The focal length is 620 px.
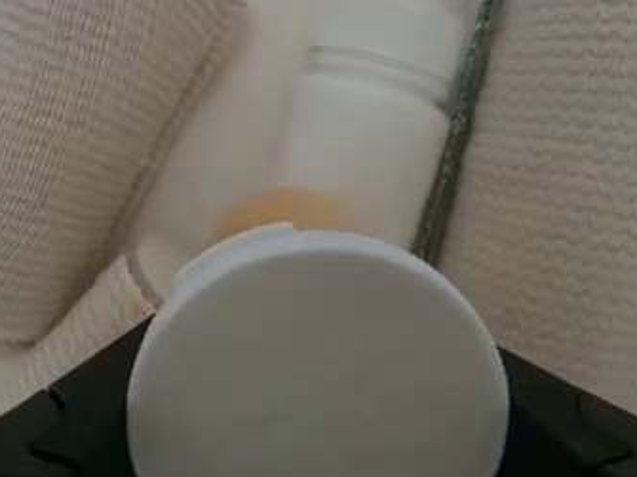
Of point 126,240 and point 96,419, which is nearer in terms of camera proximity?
point 96,419

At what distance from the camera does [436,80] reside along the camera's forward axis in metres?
0.14

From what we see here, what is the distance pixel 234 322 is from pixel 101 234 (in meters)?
0.08

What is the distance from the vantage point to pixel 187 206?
0.16 m

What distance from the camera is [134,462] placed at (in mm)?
68

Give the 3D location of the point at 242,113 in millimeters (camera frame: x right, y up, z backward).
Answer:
(-20, 32, -156)

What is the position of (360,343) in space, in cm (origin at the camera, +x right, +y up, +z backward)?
(0.4, -1.2, -6.9)

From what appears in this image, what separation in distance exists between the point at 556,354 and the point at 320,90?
0.07 m

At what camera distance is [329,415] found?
0.231 ft

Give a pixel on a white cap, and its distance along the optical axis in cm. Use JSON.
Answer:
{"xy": [318, 400], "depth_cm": 7.0}

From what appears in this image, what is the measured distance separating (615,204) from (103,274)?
0.11 meters

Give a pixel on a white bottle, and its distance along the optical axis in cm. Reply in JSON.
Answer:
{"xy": [375, 94], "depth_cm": 13.9}

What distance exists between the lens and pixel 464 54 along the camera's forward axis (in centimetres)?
14.9

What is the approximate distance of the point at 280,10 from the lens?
0.509ft

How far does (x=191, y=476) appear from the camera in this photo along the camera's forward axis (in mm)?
70

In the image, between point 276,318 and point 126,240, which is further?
point 126,240

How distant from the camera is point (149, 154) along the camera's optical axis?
0.469 ft

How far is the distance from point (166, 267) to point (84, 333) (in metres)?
0.02

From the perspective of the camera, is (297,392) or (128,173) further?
(128,173)
